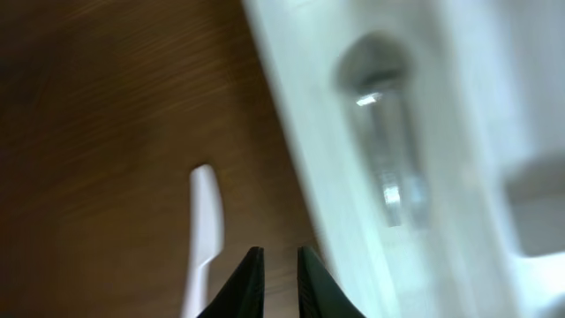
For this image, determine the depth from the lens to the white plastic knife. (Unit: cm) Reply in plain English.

23.3 centimetres, roughly.

